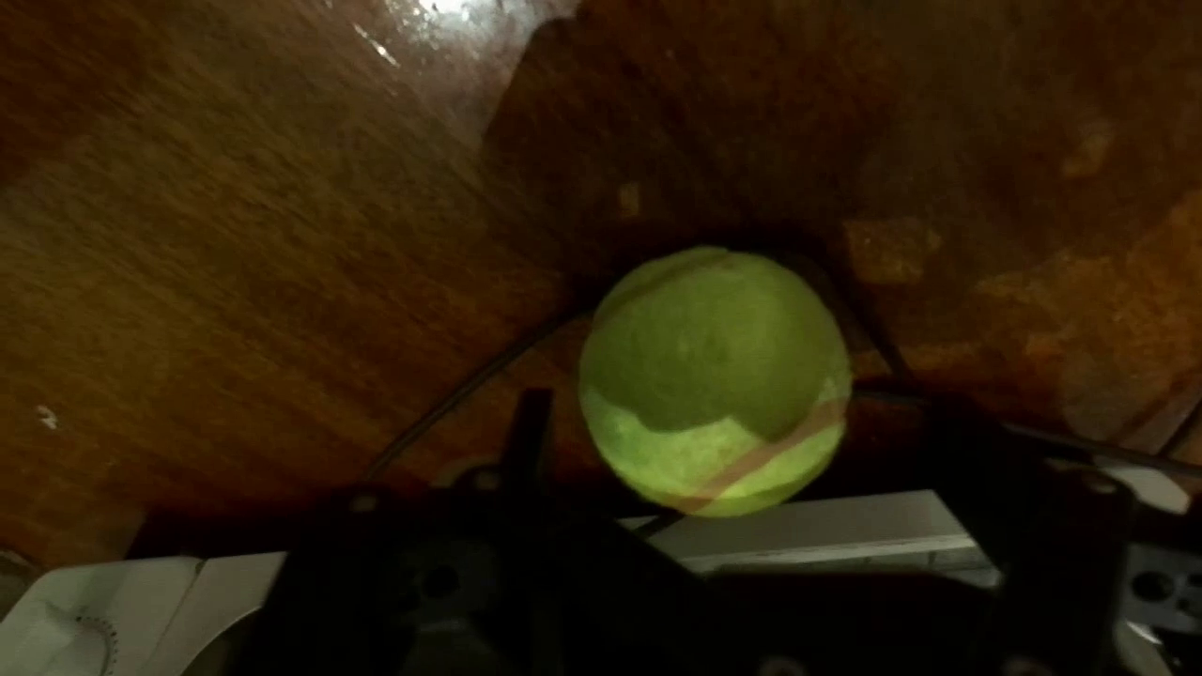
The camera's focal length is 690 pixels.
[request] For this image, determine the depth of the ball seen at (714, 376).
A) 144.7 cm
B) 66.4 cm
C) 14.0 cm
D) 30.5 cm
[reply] C) 14.0 cm
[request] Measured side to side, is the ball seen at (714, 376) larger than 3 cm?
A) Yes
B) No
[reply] A) Yes
